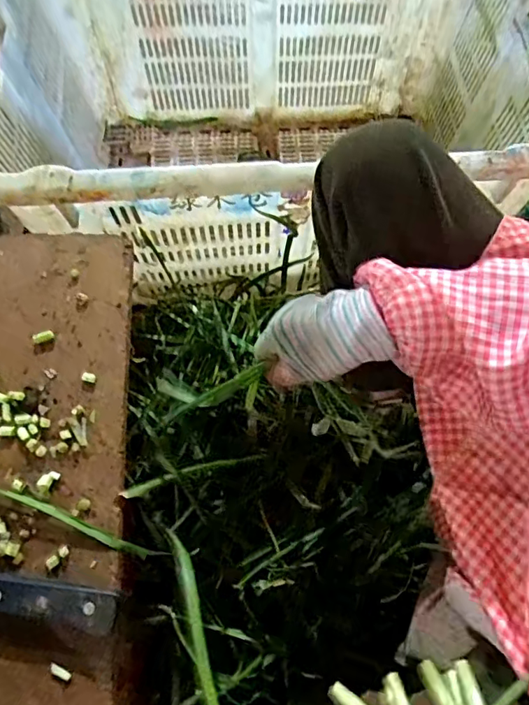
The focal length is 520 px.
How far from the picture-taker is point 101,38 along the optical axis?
32.58 inches

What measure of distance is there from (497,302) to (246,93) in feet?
2.41

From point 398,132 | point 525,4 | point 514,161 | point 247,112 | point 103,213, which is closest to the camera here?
point 398,132

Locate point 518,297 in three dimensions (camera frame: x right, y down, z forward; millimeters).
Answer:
(180, -39, 348)

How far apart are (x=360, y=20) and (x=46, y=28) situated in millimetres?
471

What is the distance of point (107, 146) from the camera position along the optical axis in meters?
0.95

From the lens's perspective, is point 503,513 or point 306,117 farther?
point 306,117

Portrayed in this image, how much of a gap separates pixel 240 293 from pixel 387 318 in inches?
16.15

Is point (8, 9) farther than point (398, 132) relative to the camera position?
Yes

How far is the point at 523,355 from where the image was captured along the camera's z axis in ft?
1.07

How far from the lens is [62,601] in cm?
36.6

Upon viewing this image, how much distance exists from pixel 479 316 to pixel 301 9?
67.4 cm

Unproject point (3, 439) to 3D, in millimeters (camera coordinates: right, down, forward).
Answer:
(-202, 68, 425)

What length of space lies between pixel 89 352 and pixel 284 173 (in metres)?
0.24

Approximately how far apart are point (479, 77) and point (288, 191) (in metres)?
0.46

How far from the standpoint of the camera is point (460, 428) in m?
0.43

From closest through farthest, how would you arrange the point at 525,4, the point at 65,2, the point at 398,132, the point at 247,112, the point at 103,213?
the point at 398,132
the point at 103,213
the point at 525,4
the point at 65,2
the point at 247,112

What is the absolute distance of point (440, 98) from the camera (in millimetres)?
847

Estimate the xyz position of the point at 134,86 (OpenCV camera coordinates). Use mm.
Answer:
(-217, -452, 906)

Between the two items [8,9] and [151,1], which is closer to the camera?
[8,9]

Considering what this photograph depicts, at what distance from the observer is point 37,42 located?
0.73 metres

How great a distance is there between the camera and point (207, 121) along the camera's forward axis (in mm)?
962

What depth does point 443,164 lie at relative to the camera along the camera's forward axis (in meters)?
0.40
